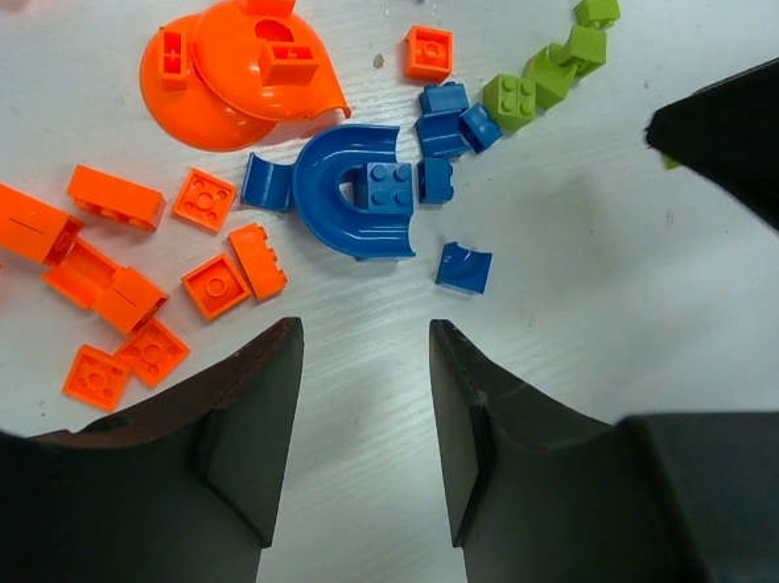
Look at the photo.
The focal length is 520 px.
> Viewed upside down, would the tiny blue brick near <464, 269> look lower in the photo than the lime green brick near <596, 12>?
no
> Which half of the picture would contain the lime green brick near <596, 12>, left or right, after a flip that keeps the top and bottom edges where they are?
left
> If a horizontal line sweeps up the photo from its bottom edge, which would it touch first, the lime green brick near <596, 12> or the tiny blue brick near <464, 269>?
the tiny blue brick
